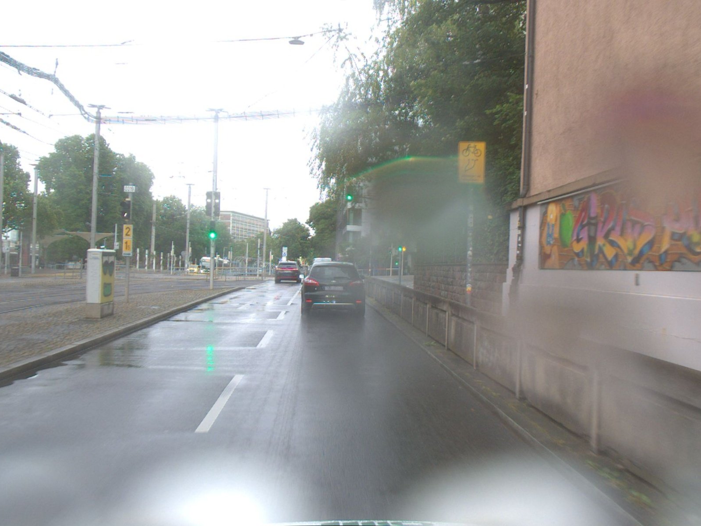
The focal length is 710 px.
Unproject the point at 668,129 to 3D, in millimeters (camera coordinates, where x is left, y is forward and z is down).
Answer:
(-4012, 8975, -1604)

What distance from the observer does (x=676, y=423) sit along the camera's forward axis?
173 inches

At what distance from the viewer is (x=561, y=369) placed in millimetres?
6424

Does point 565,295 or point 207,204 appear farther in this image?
point 207,204

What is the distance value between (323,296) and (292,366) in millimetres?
8420

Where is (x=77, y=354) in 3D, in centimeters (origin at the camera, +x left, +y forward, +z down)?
(441, 1140, 142)

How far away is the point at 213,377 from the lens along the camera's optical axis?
31.0 feet

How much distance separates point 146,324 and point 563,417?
1165 centimetres

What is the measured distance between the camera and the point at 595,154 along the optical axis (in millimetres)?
11381

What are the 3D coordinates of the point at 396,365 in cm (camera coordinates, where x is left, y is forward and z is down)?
(-69, 1063, 147)

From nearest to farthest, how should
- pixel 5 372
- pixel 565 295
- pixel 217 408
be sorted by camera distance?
pixel 217 408
pixel 5 372
pixel 565 295

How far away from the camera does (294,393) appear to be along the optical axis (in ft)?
27.6

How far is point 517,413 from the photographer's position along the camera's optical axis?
709cm

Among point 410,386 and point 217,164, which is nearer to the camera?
point 410,386

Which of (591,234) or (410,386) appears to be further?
(591,234)

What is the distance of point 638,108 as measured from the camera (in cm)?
988

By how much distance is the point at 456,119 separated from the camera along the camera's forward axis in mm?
22700

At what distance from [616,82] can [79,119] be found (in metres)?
16.0

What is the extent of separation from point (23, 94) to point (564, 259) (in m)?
17.2

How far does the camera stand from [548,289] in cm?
1289

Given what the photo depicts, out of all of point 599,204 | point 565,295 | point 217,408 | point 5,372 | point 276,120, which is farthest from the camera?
point 276,120

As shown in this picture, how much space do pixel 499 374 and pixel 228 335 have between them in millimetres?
7495

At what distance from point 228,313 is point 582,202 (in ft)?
38.8
